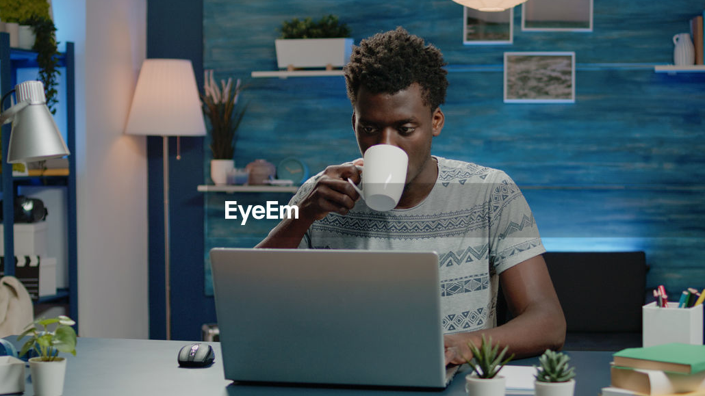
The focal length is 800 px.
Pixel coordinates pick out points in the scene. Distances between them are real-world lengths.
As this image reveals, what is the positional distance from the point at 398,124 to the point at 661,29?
270cm

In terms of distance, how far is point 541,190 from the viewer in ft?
12.8

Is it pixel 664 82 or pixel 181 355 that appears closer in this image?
pixel 181 355

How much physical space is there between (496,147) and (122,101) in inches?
71.3

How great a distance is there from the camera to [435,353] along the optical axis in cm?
111

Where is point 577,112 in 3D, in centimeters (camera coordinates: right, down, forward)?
(108, -41, 385)

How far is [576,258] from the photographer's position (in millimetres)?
3679

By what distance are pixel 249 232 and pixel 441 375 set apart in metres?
3.07

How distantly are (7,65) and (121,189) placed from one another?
3.13 ft

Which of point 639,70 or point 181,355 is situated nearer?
point 181,355

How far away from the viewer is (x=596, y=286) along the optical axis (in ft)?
11.9

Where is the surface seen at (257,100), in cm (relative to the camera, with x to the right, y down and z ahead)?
(-48, -50, 404)

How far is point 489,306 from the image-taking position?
166 cm

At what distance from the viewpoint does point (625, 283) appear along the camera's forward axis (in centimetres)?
365

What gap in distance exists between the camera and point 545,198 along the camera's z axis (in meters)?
3.88

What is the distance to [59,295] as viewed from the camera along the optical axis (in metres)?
3.25

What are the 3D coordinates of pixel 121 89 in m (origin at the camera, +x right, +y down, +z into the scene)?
(-1.10, -0.52, 3.77)

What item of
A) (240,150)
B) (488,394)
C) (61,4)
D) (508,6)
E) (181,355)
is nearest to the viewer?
(488,394)

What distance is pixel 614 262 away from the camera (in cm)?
367

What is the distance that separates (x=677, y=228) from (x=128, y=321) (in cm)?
269

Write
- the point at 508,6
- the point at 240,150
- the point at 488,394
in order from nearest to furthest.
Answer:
1. the point at 488,394
2. the point at 508,6
3. the point at 240,150

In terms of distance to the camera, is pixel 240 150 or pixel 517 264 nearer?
pixel 517 264

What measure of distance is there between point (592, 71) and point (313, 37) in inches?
52.9
